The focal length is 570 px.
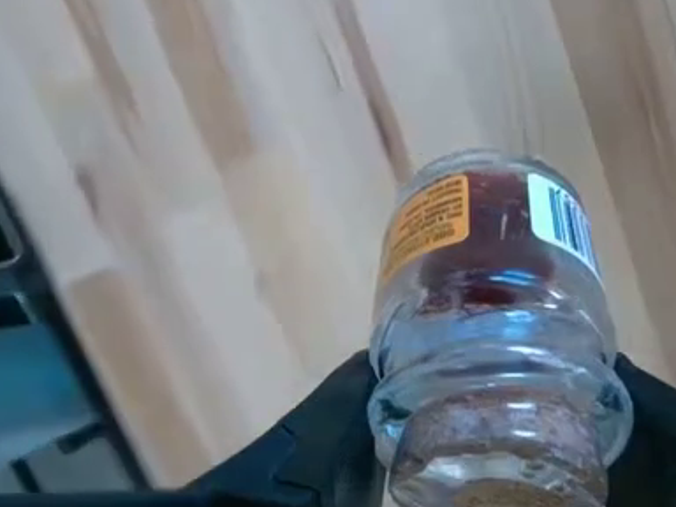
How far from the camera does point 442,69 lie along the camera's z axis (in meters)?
0.241

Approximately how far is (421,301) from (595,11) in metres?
0.185

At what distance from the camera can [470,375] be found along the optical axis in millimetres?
69

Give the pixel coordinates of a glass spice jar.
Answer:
(497,361)

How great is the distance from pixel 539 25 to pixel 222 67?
14.9 centimetres

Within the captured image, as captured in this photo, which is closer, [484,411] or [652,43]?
[484,411]

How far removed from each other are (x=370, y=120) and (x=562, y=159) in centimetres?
8.7

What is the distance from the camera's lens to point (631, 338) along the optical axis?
0.761 feet

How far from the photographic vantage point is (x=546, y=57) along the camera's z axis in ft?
0.726

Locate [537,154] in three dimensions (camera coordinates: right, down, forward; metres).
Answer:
(0.084, -0.042, 0.231)

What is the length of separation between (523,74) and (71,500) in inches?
9.00

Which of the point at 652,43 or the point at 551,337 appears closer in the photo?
the point at 551,337

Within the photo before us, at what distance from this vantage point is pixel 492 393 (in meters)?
0.068

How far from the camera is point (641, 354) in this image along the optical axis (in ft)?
0.760

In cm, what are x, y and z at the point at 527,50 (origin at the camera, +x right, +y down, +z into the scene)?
(7.7, -8.2, 22.4)

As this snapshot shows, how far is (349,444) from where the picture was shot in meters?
0.070

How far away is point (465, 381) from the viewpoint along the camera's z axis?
6.9cm

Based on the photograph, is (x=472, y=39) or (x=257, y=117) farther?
(x=257, y=117)
